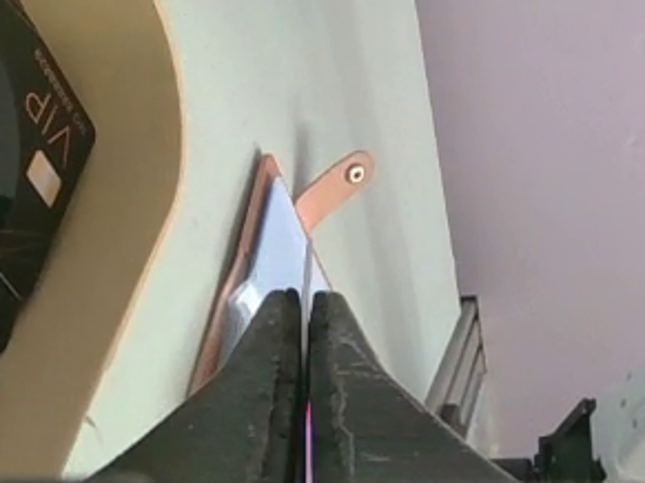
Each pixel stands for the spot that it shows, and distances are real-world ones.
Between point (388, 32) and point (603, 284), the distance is 13.8 inches.
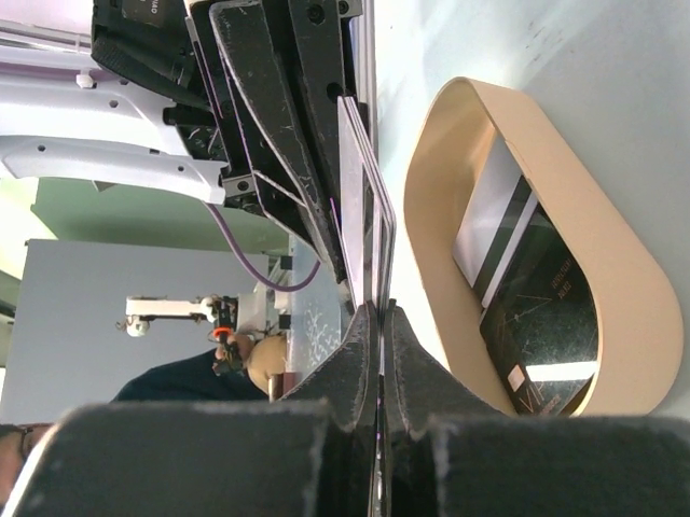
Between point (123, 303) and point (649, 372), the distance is 87.3 inches.
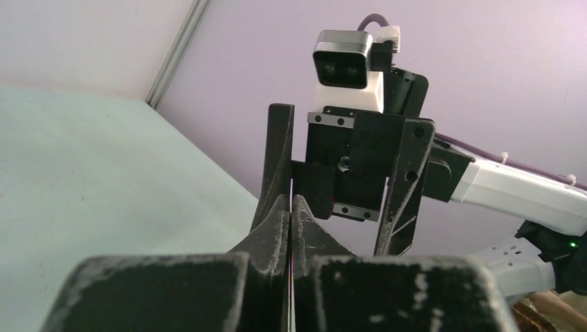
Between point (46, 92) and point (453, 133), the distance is 33.8 inches.
